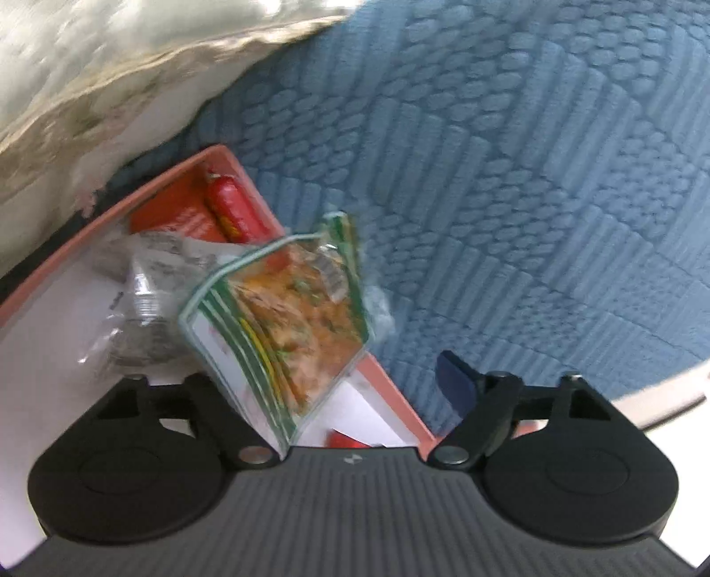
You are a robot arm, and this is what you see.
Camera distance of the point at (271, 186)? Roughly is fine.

0.14 m

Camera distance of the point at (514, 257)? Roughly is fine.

0.15 m

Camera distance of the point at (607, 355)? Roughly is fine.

0.18 m

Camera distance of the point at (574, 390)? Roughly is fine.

0.08 m

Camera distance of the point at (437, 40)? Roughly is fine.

0.09 m

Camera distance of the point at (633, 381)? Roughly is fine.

0.19 m

